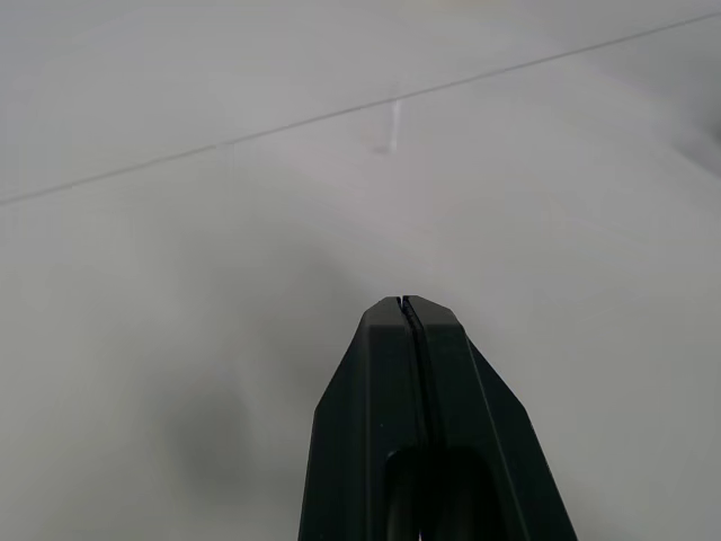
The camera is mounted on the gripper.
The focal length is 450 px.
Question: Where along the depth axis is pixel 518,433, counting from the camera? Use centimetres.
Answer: 6.1 cm

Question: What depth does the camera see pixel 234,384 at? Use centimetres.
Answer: 13.5 cm

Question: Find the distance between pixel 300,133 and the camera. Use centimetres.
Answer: 23.6 cm

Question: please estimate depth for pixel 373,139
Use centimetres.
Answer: 23.4 cm

